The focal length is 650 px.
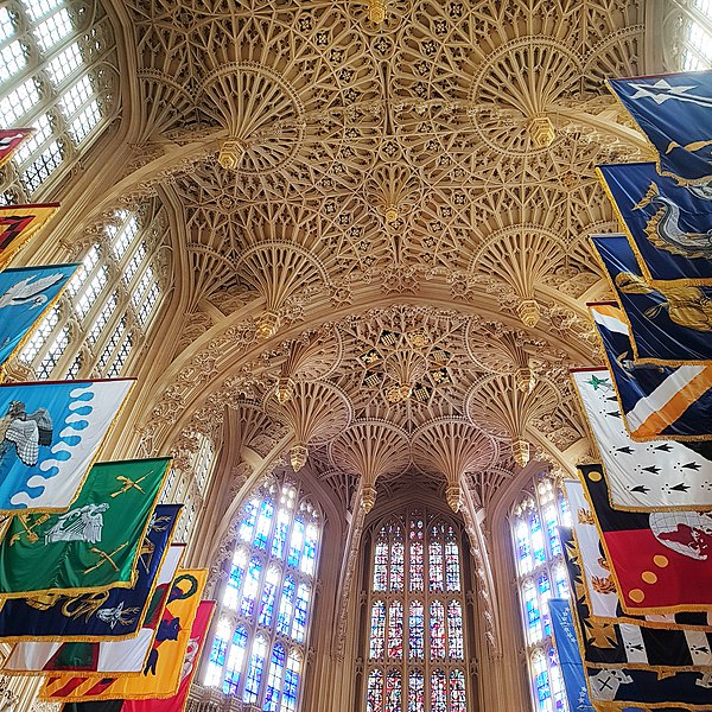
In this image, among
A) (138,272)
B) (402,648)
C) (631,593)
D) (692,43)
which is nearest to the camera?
(631,593)

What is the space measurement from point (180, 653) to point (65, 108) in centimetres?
1207

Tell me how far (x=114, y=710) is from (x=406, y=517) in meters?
19.5

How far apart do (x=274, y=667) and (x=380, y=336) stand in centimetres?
1269

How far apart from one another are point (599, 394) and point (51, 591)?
8.88m

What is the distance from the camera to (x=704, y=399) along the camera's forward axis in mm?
7934

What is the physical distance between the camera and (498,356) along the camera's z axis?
2252 cm

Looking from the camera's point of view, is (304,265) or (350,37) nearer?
(350,37)

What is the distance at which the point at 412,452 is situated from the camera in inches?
1114

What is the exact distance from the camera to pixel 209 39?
54.5ft

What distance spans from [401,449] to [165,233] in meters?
13.8

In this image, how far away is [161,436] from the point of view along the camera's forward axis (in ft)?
58.4

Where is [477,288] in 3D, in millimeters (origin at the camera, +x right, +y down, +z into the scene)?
(3876, -2137, 20594)

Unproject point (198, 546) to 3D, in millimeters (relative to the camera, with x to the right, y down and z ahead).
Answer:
(-5357, 6489, 22016)

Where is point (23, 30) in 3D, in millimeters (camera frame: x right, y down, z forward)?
(-6612, -6470, 12836)

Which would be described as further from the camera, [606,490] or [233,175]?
[233,175]

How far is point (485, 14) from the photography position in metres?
16.3

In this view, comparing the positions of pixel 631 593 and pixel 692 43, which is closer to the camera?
pixel 631 593

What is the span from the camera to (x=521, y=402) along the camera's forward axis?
937 inches

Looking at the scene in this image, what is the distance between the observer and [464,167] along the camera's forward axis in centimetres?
1894

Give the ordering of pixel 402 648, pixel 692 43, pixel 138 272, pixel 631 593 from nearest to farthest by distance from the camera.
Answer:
pixel 631 593
pixel 692 43
pixel 138 272
pixel 402 648

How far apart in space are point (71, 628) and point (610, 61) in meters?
17.1

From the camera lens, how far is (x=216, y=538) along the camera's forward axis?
22.6 m
